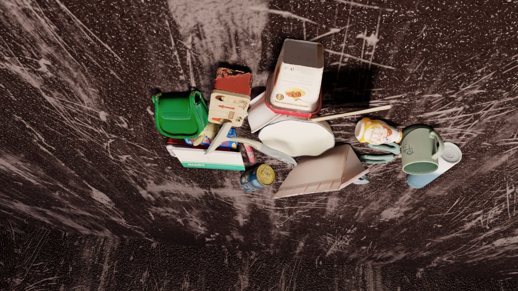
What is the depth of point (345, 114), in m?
0.788
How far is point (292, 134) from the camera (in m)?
0.978
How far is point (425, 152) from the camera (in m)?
0.879
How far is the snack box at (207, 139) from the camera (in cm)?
109.6
